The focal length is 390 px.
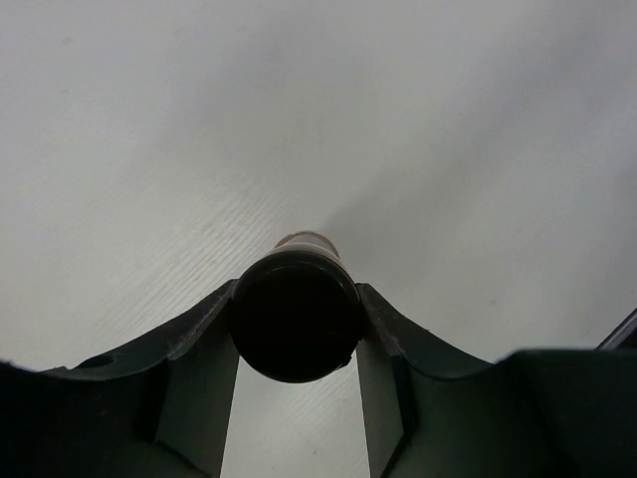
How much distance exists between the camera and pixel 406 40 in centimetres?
30.6

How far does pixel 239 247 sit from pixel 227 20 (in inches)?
6.88

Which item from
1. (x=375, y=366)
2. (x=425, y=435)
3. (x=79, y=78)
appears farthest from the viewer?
(x=79, y=78)

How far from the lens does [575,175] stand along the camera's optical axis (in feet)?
1.045

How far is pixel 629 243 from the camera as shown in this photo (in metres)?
0.323

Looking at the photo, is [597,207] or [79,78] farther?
[597,207]

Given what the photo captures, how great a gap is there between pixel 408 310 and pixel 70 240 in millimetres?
269

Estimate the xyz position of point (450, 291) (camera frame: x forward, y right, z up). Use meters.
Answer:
(0.315, 0.110, -0.037)

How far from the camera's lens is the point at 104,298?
0.297 metres

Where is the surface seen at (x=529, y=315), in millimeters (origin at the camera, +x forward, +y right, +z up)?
(320, 178, -58)

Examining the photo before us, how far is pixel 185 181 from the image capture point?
298 mm

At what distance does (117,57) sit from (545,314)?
39.7 cm

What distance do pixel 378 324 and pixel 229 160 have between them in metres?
0.233

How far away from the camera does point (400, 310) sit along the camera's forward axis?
313mm

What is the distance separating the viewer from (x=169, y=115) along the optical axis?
296 mm

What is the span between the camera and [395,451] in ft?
0.248

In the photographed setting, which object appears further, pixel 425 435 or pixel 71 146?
pixel 71 146
